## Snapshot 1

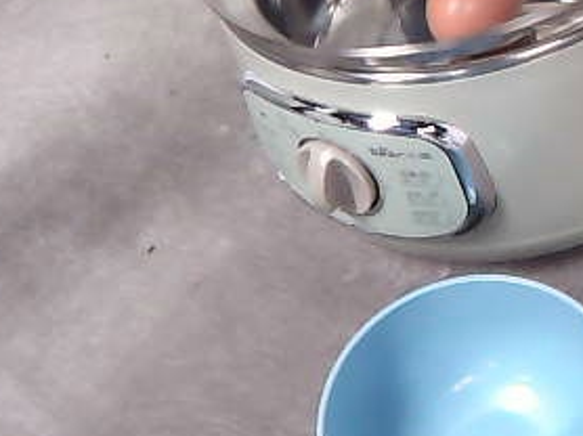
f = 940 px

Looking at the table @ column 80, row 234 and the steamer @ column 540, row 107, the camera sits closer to the steamer.
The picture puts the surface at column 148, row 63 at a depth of 0.643 meters.
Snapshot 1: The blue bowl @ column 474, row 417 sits 0.391 meters from the camera.
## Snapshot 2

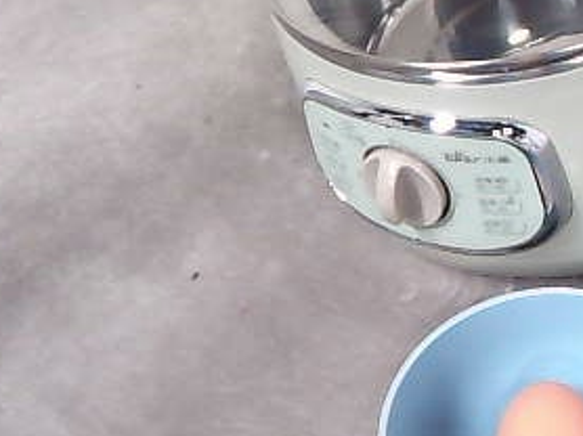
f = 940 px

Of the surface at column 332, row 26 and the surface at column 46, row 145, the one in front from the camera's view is the surface at column 332, row 26.
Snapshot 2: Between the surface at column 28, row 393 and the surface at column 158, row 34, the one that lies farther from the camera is the surface at column 158, row 34.
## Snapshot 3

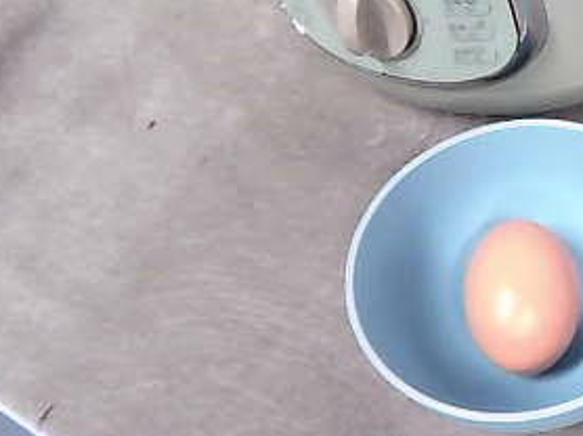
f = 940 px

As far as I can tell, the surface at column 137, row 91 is 0.518 meters from the camera.
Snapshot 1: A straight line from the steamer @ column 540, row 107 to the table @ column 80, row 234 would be 0.308 meters long.
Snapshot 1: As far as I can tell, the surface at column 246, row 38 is 0.409 meters from the camera.
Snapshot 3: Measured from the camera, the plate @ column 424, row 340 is 0.353 meters away.
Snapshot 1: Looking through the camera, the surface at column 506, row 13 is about 0.446 meters away.
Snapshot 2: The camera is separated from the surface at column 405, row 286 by 0.462 meters.
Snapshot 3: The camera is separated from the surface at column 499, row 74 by 0.371 meters.
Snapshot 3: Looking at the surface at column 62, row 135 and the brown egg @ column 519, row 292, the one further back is the surface at column 62, row 135.
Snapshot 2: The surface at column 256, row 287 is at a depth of 0.496 meters.
